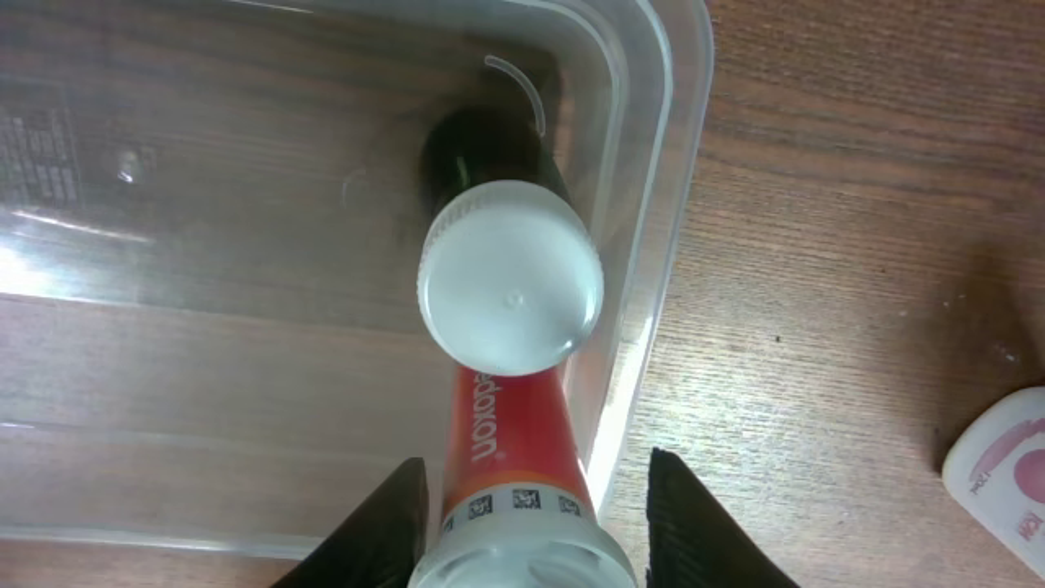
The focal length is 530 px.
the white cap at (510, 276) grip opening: 2.8 cm.
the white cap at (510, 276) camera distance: 8.0 cm.
